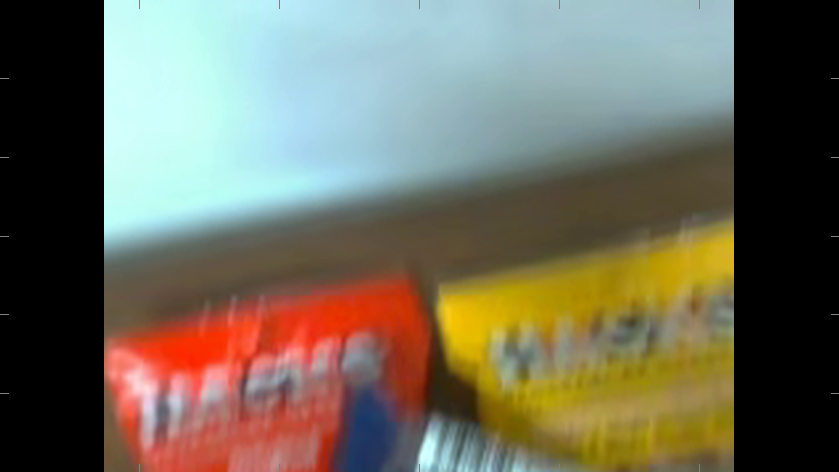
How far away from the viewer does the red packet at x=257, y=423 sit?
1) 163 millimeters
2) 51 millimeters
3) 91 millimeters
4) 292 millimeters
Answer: 4
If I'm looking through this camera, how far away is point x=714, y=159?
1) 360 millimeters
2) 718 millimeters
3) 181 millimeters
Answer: 1
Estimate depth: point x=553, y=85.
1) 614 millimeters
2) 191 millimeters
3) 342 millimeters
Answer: 3
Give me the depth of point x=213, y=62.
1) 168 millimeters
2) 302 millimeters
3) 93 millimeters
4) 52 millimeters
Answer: 2
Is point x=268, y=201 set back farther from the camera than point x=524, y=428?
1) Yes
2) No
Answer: 1
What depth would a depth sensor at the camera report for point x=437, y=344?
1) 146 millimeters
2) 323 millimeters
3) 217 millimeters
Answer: 2
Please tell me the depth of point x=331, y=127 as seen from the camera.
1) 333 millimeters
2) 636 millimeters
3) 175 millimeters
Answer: 1
